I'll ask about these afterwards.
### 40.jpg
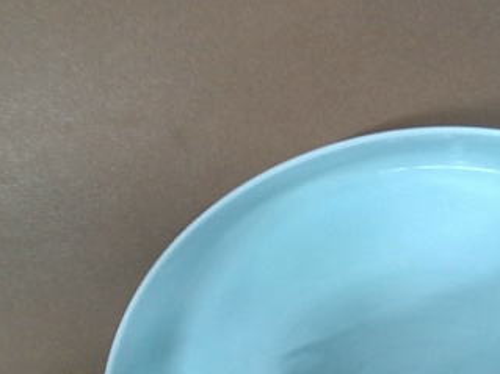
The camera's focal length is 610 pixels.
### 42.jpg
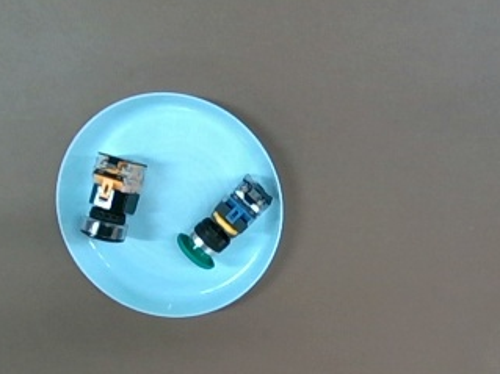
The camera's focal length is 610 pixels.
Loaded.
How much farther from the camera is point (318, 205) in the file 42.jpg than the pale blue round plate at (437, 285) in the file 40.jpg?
13.6in
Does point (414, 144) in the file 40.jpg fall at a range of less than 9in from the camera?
yes
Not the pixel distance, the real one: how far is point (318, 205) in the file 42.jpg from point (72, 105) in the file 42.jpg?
8.6in
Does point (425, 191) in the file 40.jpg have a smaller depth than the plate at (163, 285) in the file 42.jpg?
yes
